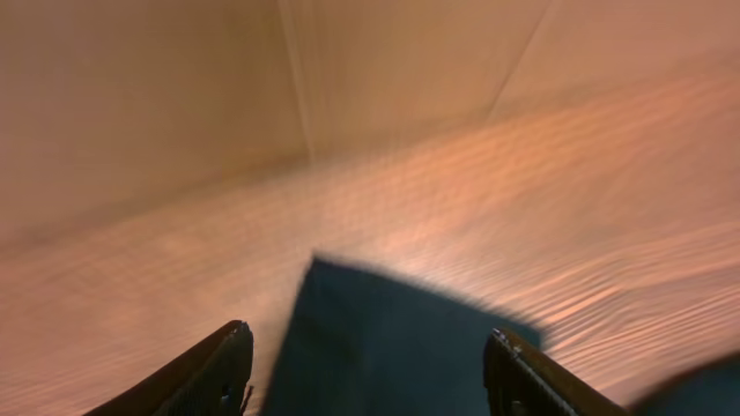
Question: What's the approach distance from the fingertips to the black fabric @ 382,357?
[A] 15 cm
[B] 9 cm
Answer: [B] 9 cm

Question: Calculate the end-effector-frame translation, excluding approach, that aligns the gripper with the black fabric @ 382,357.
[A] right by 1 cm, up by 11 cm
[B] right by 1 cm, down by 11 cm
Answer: [B] right by 1 cm, down by 11 cm

